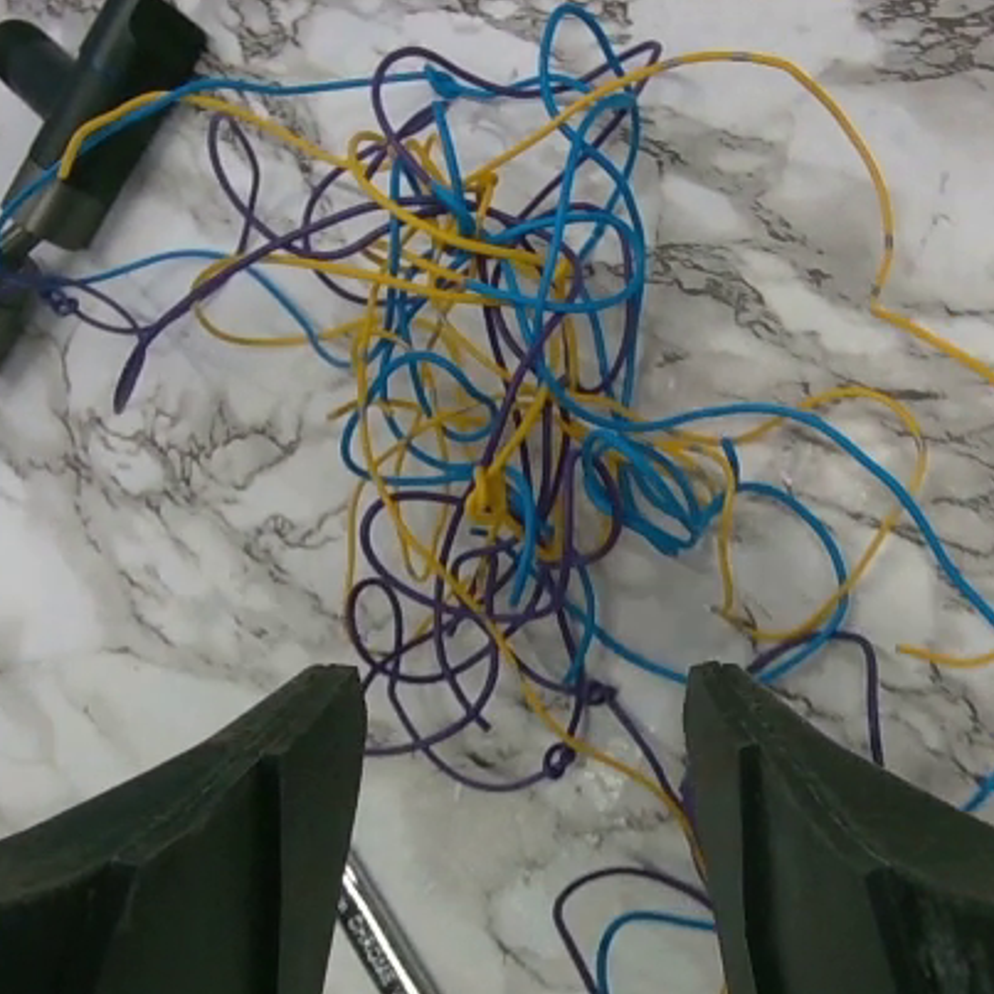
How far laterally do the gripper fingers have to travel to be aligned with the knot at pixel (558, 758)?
Right: 0.6cm.
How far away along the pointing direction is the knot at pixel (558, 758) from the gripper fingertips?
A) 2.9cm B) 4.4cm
A
